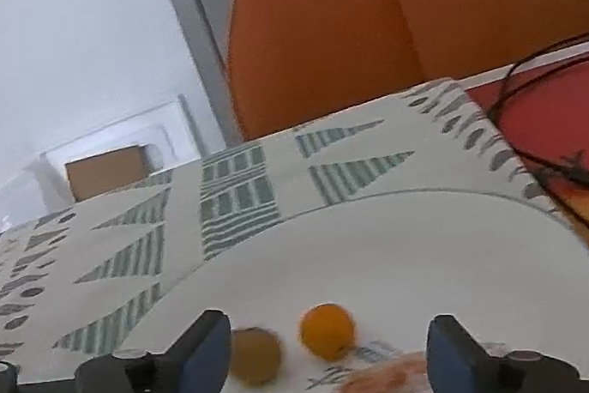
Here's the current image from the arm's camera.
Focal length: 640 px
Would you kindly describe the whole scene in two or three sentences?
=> A large white round plate sits on a pale cloth printed with green-grey triangles and stripes. A small orange ball-like item and a brownish round one lie near the front, between two dark gripper fingers. Behind the table there is an orange-brown surface, with black cables at the right and a small brown box at the left.
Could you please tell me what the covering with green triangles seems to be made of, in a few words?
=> Fabric, it seems
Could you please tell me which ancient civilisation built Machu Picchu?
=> Machu Picchu was built by the Inca in the fifteenth century.
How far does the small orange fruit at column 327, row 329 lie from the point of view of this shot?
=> 0.271 m
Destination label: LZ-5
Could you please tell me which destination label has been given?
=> LZ-5
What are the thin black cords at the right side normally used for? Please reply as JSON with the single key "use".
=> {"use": "carrying electrical power or data"}
